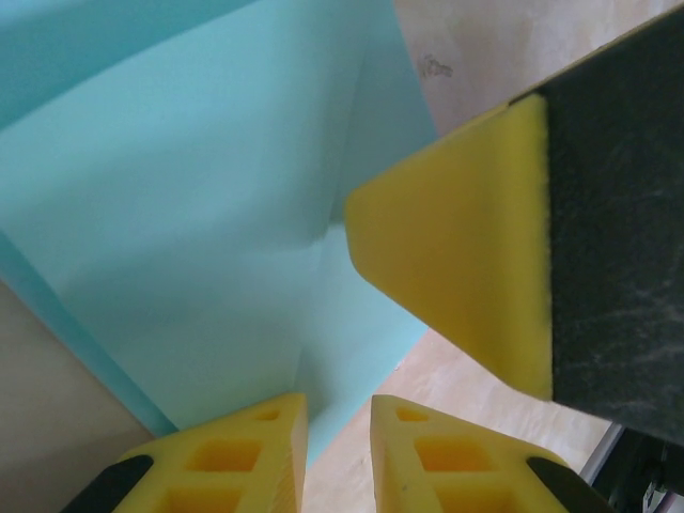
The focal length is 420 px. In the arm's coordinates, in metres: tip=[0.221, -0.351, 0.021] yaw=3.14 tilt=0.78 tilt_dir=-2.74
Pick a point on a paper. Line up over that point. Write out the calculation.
Paper: pixel (174, 191)
Where the gripper would land: (316, 401)
Error right in the image ≈ -0.030 m
Error up in the image ≈ 0.049 m
Image right, in the arm's axes = (cos(yaw), sin(yaw)) = (cos(3.14), sin(3.14)) = (-1.000, 0.002)
Image up, in the arm's axes = (-sin(yaw), cos(yaw)) = (-0.002, -1.000)
Move = error right * image right + error up * image up = -0.030 * (-1.000, 0.002) + 0.049 * (-0.002, -1.000) = (0.030, -0.049) m
New position = tip + move = (0.221, -0.351) + (0.030, -0.049) = (0.251, -0.400) m
Length of the move = sqrt(0.030^2 + (-0.049)^2) = 0.057 m
Lined up already (within 0.02 m)? 0.057 >= 0.02, so no
